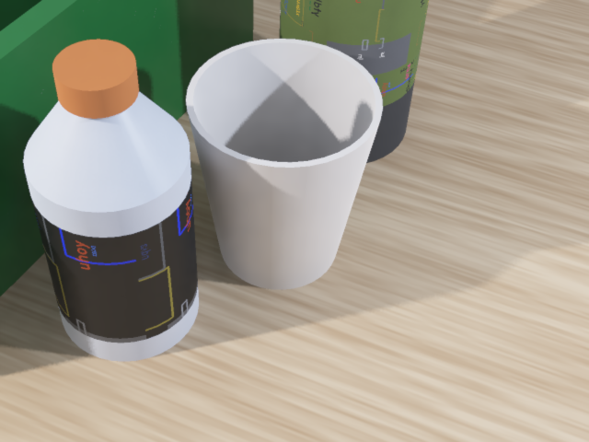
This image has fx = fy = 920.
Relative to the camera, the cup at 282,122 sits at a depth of 456 mm.
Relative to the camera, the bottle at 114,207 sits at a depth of 347 mm.
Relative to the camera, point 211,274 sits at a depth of 457 mm.
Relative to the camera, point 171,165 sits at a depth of 358 mm.
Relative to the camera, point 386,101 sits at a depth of 486 mm.
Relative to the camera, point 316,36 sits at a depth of 455 mm.
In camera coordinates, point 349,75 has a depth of 423 mm.
